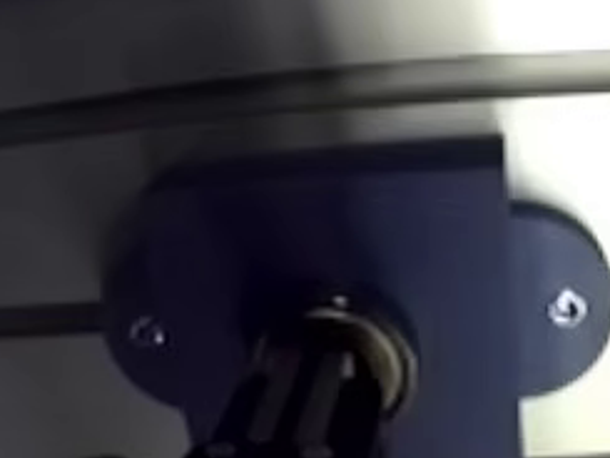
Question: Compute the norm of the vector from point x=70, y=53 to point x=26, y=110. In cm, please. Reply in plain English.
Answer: Point x=26, y=110 lies at a distance from point x=70, y=53 of about 2 centimetres.

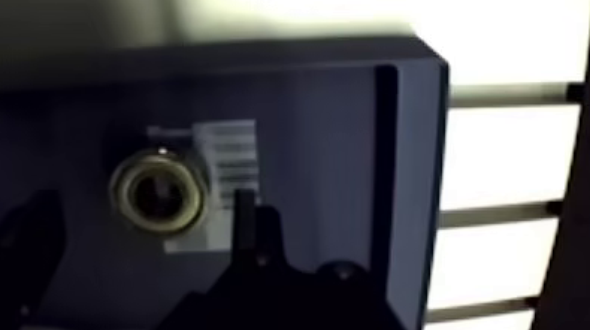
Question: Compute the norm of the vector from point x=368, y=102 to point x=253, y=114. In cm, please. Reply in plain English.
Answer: Point x=253, y=114 lies at a distance from point x=368, y=102 of about 4 centimetres.

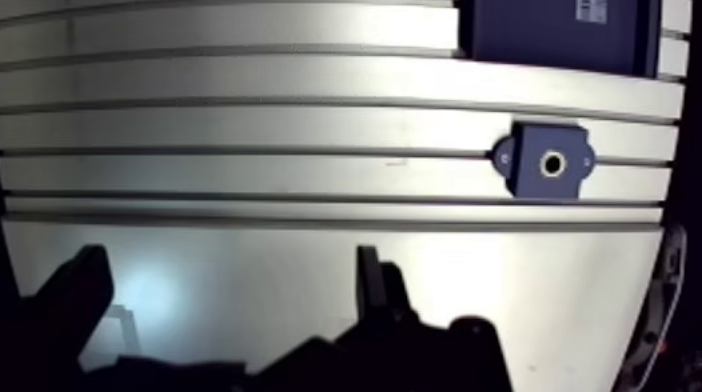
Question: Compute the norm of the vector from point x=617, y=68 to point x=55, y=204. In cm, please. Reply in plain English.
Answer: Point x=55, y=204 lies at a distance from point x=617, y=68 of about 64 centimetres.

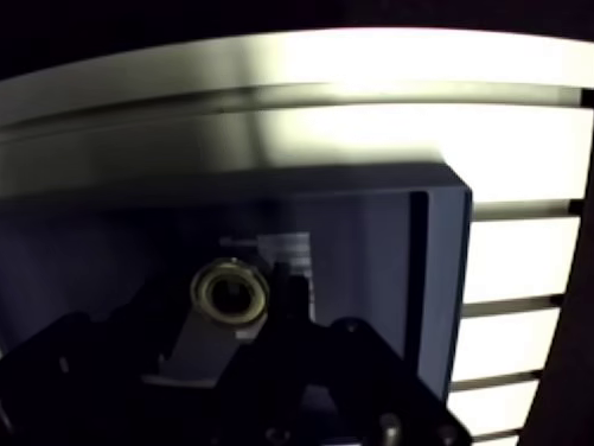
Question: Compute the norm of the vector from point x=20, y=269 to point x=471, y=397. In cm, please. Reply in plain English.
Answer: Point x=471, y=397 lies at a distance from point x=20, y=269 of about 24 centimetres.

